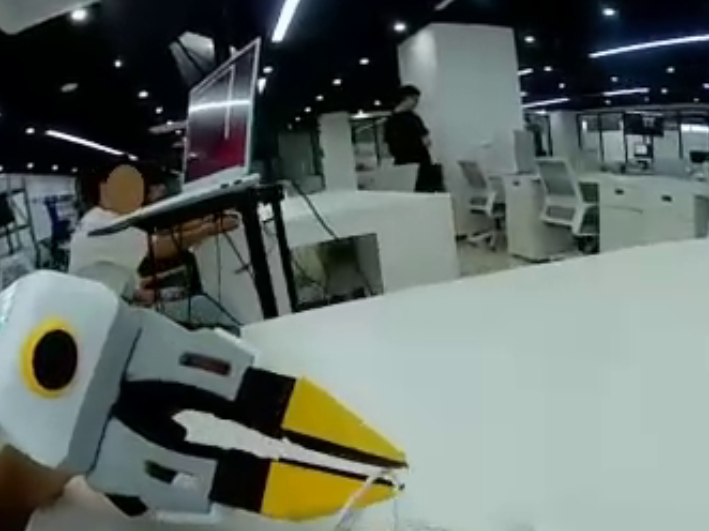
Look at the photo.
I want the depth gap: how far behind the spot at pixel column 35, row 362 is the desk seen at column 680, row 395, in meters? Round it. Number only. 0.13
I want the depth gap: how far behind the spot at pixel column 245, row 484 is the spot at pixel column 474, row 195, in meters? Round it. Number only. 4.13
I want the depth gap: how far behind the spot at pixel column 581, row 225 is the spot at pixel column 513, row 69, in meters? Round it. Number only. 1.67
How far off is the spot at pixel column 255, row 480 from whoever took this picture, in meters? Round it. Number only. 0.15
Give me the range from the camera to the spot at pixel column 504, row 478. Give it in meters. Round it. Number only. 0.22
